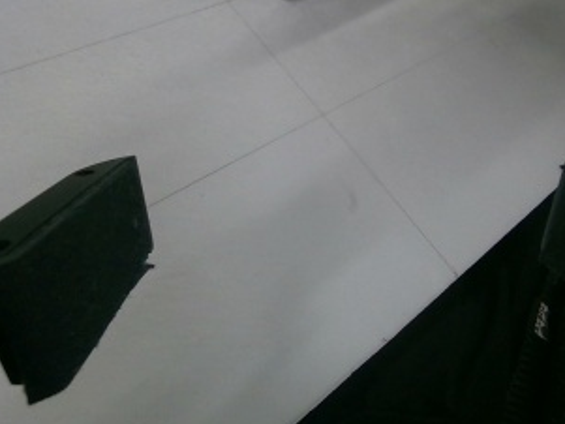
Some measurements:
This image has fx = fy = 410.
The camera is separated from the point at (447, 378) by 23.1 cm.
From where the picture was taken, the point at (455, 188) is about 21.1 cm away.
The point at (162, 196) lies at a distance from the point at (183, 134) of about 3.4 cm.
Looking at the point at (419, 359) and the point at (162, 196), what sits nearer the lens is the point at (162, 196).
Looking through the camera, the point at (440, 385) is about 22.8 cm away.
